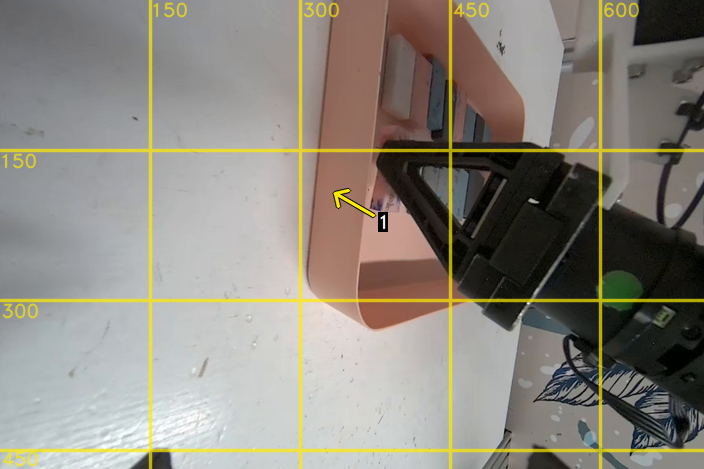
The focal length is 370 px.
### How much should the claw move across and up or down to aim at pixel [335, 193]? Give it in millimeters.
6 millimetres left and 28 millimetres up, then it's aligned.

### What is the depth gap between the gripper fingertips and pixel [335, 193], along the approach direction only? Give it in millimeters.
127 millimetres from the fingertips.

